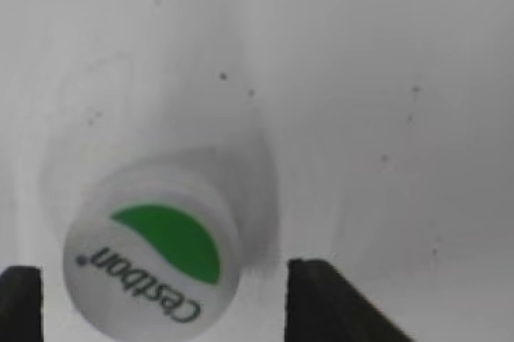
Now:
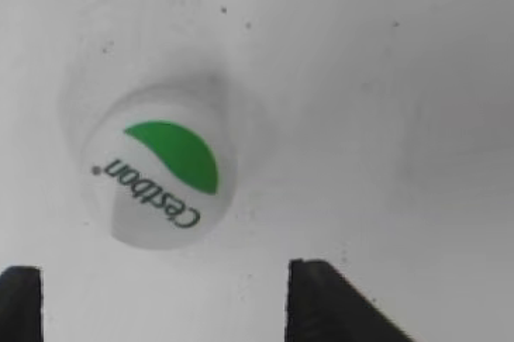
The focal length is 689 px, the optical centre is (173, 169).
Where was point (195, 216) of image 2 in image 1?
[194, 308]
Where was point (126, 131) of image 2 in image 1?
[114, 217]
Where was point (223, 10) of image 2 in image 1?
[222, 77]
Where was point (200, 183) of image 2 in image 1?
[200, 273]
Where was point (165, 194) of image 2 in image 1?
[160, 286]
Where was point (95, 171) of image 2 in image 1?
[80, 261]
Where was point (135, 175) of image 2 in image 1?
[126, 265]
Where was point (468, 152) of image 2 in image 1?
[503, 227]
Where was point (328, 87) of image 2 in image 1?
[343, 158]
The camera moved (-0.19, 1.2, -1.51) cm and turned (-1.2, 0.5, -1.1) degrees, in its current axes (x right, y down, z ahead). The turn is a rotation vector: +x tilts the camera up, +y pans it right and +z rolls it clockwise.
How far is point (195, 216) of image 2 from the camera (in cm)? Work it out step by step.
Match in image 1: (194, 308)
Lens distortion: small
With the camera's turn undone = (194, 308) rotated by (1.2, -0.5, 1.1) degrees = (185, 293)
Disparity in y = 293 - 216 = 77 px
Pixels from centre = 293 - 169 = 124 px
Depth = (focal length · move down - pixels from centre · move ahead) / disparity = (689 · 1.2 - 124 · (-1.51)) / 77 = (826.8 - (-187.24)) / 77 = 1014.04 / 77 = 13.2 cm
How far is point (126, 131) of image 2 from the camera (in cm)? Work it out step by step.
Match in image 1: (114, 217)
Lens distortion: small
With the camera's turn undone = (114, 217) rotated by (1.2, -0.5, 1.1) degrees = (107, 201)
Disparity in y = 201 - 131 = 70 px
Pixels from centre = 201 - 169 = 32 px
Depth = (focal length · move down - pixels from centre · move ahead) / disparity = (689 · 1.2 - 32 · (-1.51)) / 70 = (826.8 - (-48.32)) / 70 = 875.12 / 70 = 12.5 cm
